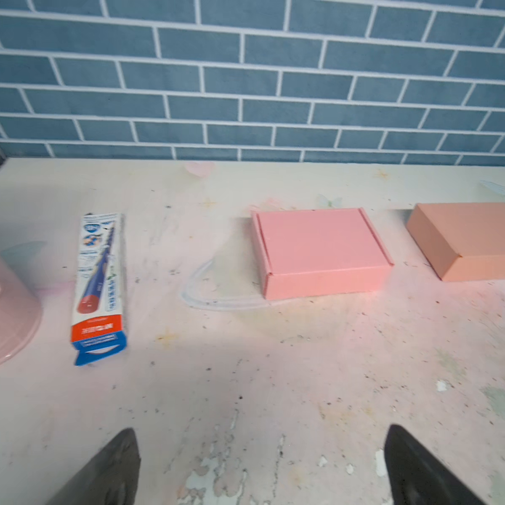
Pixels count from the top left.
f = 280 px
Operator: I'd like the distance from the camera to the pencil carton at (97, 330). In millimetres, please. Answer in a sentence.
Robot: The range from the camera to the pencil carton at (97, 330) is 282 mm.
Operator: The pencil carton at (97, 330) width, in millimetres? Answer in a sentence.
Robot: To grasp the pencil carton at (97, 330), the gripper must open about 50 mm.
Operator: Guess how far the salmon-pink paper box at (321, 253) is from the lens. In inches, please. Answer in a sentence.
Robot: The camera is separated from the salmon-pink paper box at (321, 253) by 13.1 in.
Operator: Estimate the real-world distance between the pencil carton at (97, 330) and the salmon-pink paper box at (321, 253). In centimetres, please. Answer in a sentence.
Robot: The straight-line distance between the pencil carton at (97, 330) and the salmon-pink paper box at (321, 253) is 25.1 cm.
